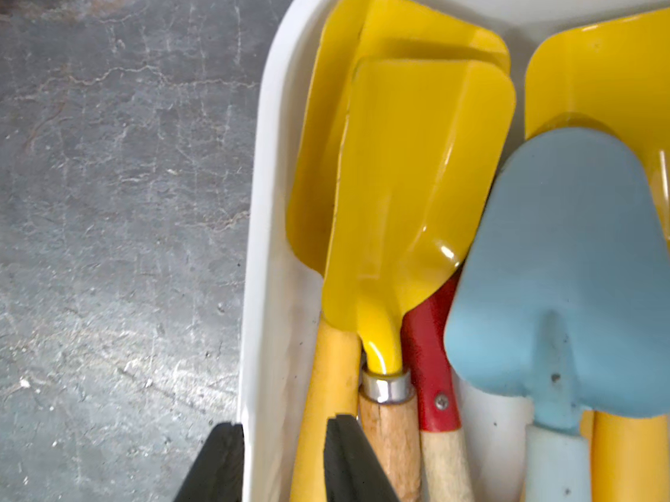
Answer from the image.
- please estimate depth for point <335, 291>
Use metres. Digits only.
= 0.138
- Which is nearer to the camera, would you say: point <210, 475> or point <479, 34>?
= point <210, 475>
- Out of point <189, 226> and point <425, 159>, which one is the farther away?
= point <189, 226>
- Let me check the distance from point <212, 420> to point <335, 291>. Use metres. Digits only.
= 0.095
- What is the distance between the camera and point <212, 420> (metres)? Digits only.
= 0.183
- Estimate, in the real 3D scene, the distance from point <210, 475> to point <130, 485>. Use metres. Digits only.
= 0.150
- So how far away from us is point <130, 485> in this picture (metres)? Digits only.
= 0.188
